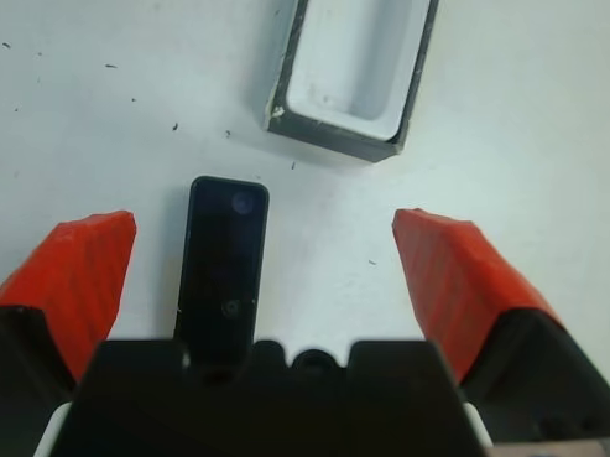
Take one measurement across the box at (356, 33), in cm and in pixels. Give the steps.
Physical span ≈ 4.8 cm
Endpoints: (292, 17), (426, 51)
Apparent span = √((426 − 292)² + (51 − 17)²) = 138 px
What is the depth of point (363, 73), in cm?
14.6
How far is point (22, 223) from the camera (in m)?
0.13
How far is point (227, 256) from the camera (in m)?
0.13
